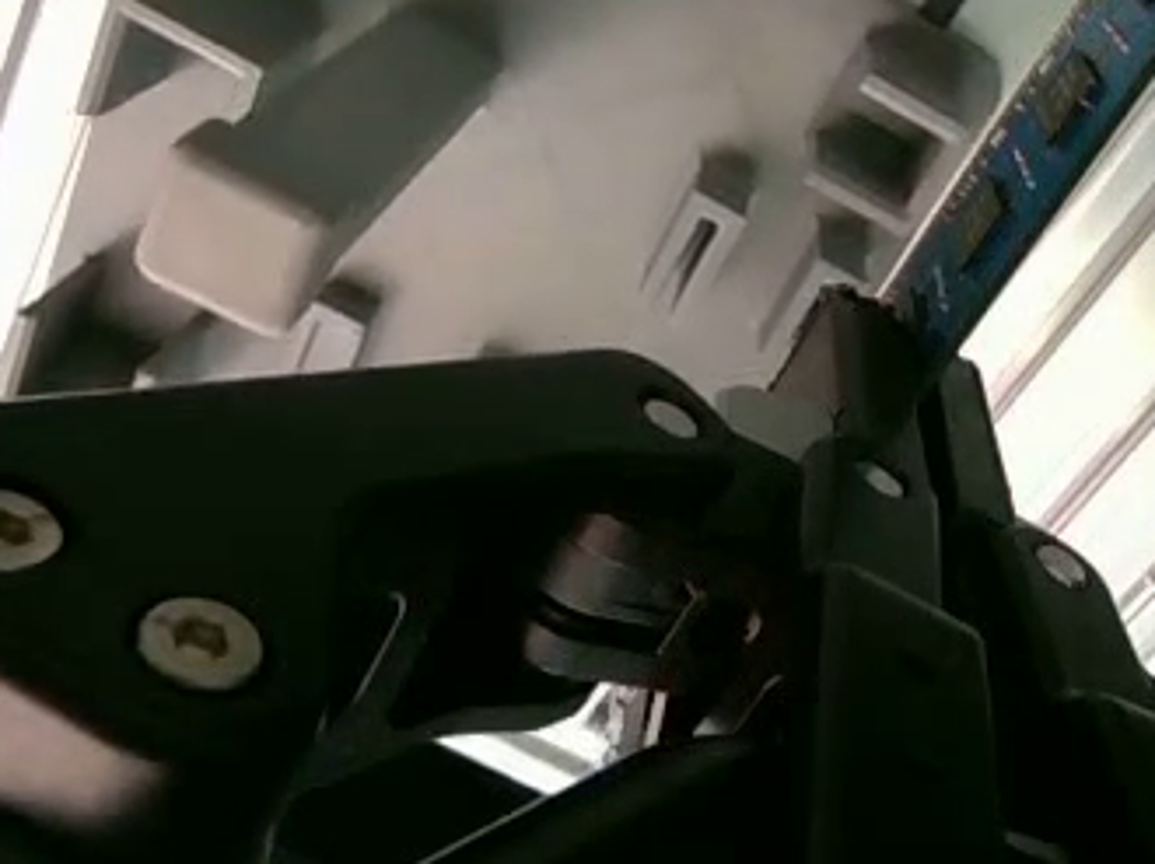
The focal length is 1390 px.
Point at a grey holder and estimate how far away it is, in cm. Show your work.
Pixel: (236, 15)
Opposite edges: (104, 30), (314, 35)
Size in the image = sqrt((314 - 104)^2 + (35 - 30)^2) = 210 px
Actual size ≈ 4.8 cm
Depth = focal length * actual size / size in the image = 1390 * 4.8 / 210 = 31.8 cm
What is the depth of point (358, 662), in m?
0.097
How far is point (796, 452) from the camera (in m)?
0.131
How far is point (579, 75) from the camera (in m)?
0.359
